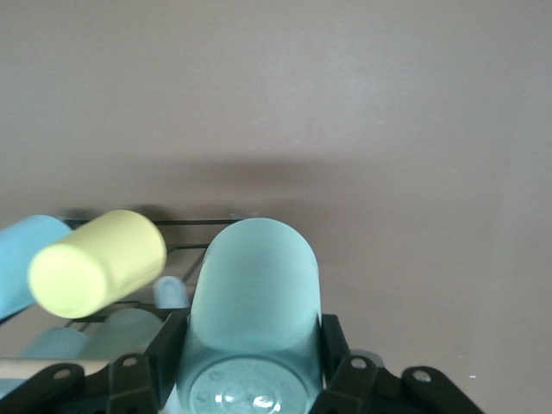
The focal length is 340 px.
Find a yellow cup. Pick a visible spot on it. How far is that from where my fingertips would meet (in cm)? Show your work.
Where the fingertips would meet: at (256, 329), depth ≈ 16.4 cm
Yellow cup: at (114, 254), depth ≈ 25.3 cm
Forward = object depth - fingertip depth = 25.3 - 16.4 = 8.9 cm
Right of the fingertips ≈ -11.4 cm
Down from the fingertips ≈ -2.4 cm
Straight-line distance = √(forward² + right² + down²) = √(8.9² + (-11.4)² + (-2.4)²) = 14.7 cm
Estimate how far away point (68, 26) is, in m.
0.34
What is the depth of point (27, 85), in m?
0.36
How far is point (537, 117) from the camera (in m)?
0.35
